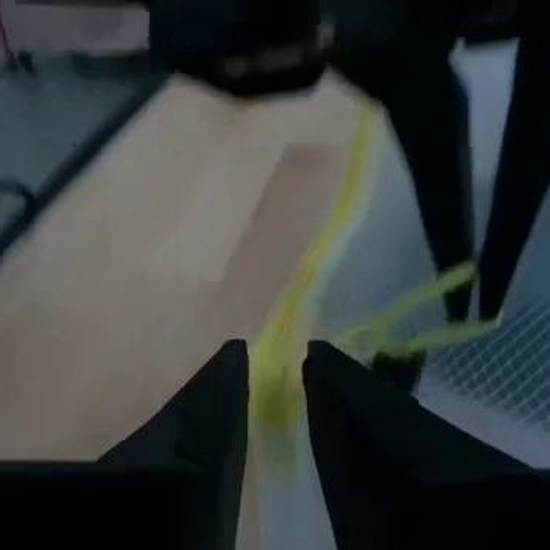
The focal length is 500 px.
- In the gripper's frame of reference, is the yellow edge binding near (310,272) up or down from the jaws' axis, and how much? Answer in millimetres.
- The gripper should go 27 millimetres down.
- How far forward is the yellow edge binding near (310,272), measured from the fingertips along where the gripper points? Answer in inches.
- Estimated 5.2 inches.
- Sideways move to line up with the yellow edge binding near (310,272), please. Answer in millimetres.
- It comes to 31 millimetres right.
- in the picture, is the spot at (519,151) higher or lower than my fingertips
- The spot at (519,151) is higher in the picture.
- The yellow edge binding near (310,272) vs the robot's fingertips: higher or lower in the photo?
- In the photo, the yellow edge binding near (310,272) appears higher than the robot's fingertips.
